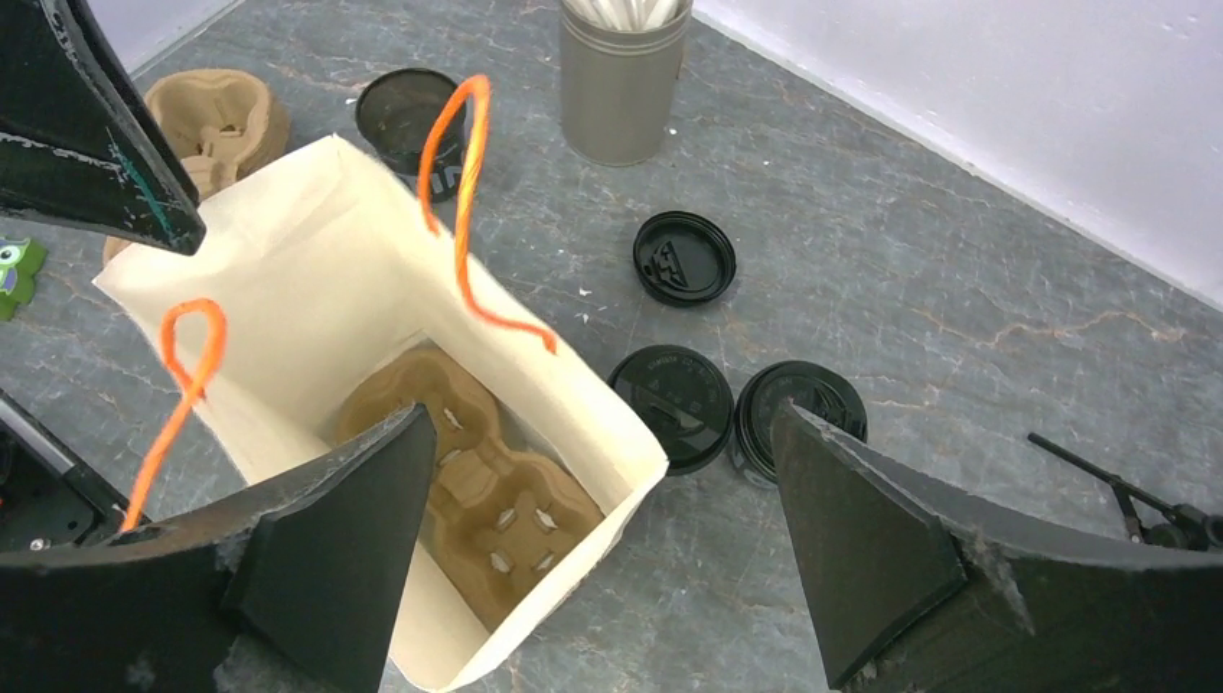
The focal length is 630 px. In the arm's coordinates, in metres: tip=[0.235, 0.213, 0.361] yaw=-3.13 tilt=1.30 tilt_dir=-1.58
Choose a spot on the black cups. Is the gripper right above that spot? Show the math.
Black cups: pixel (672, 407)
Where the gripper would land: (581, 557)
Gap right in the image ~ 0.058 m
Gap up in the image ~ 0.085 m
Image right, in the arm's axes = (cos(yaw), sin(yaw)) = (cos(-3.13), sin(-3.13)) = (-1.000, -0.012)
Image up, in the arm's axes = (-sin(yaw), cos(yaw)) = (0.012, -1.000)
Move = gap right * image right + gap up * image up = 0.058 * (-1.000, -0.012) + 0.085 * (0.012, -1.000) = (-0.057, -0.086) m
New position = tip + move = (0.235, 0.213) + (-0.057, -0.086) = (0.178, 0.127) m
Length of the move = sqrt((-0.057)**2 + (-0.086)**2) = 0.103 m
Lined up (within 0.02 m)? 0.103 >= 0.02, so no
